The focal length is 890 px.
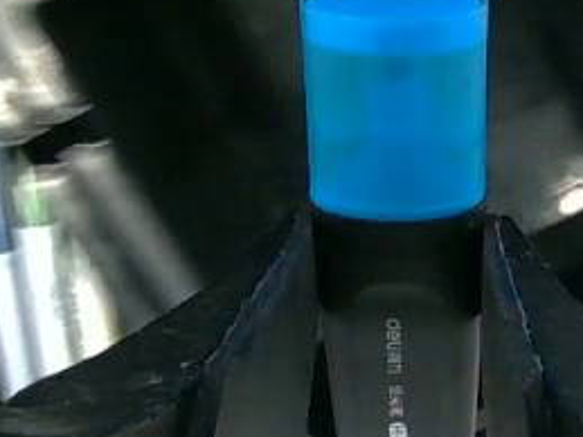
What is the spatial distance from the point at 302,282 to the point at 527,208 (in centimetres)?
16.6

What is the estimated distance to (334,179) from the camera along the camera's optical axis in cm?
13.2

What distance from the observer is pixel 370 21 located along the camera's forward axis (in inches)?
4.63

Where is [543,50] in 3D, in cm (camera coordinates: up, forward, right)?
(4.9, 24.8, 7.4)

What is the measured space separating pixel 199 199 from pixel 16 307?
0.091m

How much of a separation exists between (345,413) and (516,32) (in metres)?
0.135

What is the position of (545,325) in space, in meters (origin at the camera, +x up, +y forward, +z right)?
(-0.011, 0.093, 0.027)

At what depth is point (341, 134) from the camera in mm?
127

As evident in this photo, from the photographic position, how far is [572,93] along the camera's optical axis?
0.828 feet

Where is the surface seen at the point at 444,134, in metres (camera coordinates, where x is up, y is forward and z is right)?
(0.012, 0.124, 0.022)

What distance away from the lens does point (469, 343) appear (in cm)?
14.6

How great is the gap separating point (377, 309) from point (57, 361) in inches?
6.58

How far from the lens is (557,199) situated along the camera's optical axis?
0.871 feet

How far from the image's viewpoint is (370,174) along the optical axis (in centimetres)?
12.8

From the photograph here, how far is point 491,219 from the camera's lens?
0.137 metres

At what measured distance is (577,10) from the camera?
0.599 feet
